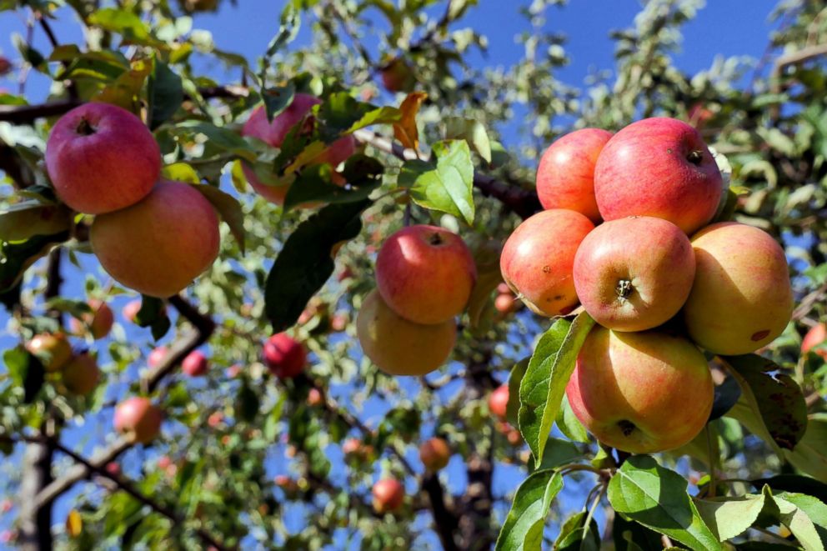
| width of the pink apple at column 658, row 174 in scene | 6.6 cm |
| the ripe apple at column 641, row 390_width | 6.9 cm |
| the ripe apple at column 641, row 390 camera depth | 43.6 cm |
| the green leaf at column 549, row 378 z distance from camera | 43.6 cm |
| width of the cluster of apples at column 645, row 278 in scene | 15.6 cm |
| more distant: the yellow leaf at column 409, row 121 or the pink apple at column 658, row 174 | the yellow leaf |
